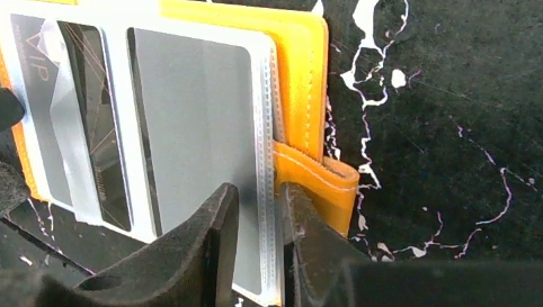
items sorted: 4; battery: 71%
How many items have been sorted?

4 items

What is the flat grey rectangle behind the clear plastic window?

It looks like a card in a clear sleeve.

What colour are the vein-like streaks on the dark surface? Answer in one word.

White

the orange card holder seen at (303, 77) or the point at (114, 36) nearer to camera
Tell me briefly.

The orange card holder seen at (303, 77) is nearer.

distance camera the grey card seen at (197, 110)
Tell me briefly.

The camera is 6.2 inches from the grey card seen at (197, 110).

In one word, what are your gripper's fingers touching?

Wallet

